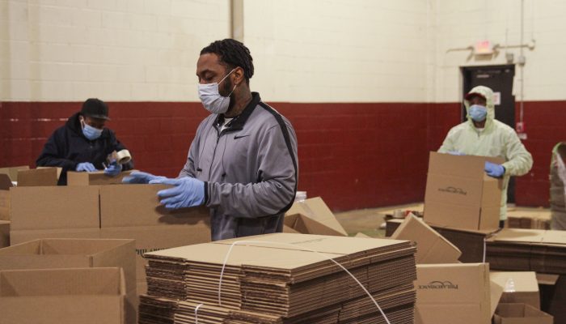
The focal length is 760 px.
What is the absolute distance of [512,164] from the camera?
536 cm

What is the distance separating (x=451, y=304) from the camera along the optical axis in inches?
142

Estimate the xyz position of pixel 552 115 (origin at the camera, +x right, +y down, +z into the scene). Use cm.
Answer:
(345, -59, 974)

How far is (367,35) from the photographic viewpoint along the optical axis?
9953 millimetres

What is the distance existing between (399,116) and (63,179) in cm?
655

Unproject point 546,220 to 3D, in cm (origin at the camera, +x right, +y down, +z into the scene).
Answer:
(265, 59, 767)

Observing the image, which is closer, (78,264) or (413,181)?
(78,264)

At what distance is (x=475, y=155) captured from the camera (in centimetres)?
554

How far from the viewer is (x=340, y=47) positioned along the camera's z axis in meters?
9.60

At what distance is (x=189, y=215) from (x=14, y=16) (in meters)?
4.04

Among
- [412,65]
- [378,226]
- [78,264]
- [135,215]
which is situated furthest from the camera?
[412,65]

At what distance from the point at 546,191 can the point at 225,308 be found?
27.5ft

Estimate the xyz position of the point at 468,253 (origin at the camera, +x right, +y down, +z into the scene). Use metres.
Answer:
(1.21, 0.60, 4.99)

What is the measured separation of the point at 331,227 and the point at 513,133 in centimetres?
169

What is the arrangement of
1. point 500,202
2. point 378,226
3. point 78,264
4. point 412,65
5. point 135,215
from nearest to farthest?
point 78,264 < point 135,215 < point 500,202 < point 378,226 < point 412,65

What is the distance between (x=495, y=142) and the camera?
18.3 feet

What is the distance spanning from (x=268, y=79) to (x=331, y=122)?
1.34 metres

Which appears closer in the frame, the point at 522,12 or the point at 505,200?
the point at 505,200

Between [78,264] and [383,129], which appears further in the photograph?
[383,129]

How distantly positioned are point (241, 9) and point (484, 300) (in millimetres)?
5308

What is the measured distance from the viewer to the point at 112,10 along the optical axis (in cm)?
709

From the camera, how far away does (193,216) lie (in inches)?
123

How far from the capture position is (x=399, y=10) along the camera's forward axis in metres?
10.4
